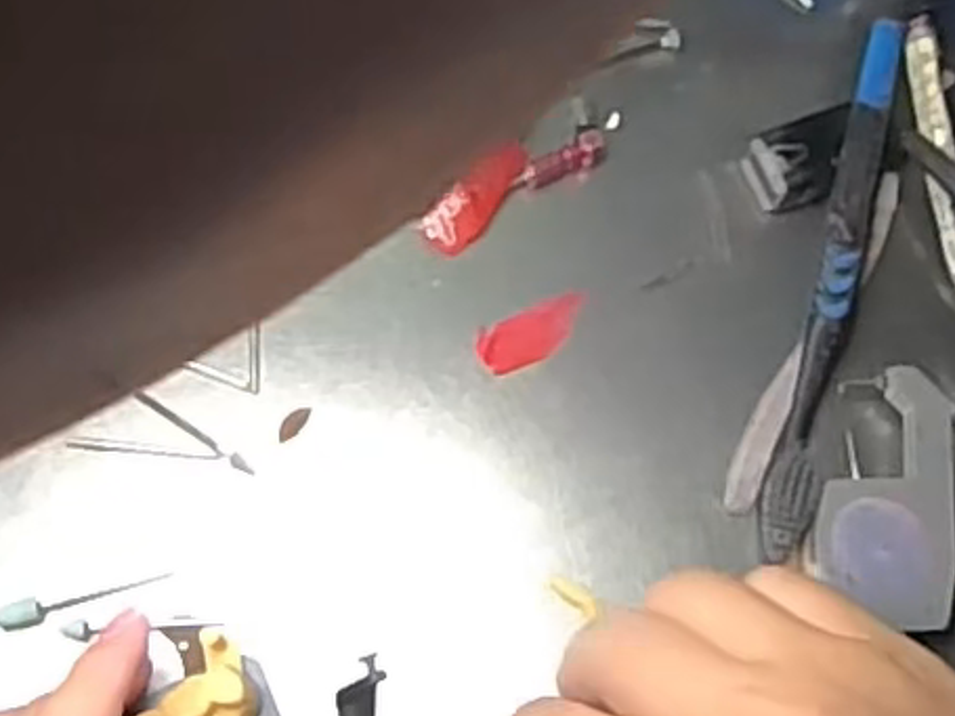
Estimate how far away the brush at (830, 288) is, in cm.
36.1
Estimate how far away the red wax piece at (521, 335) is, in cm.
36.7
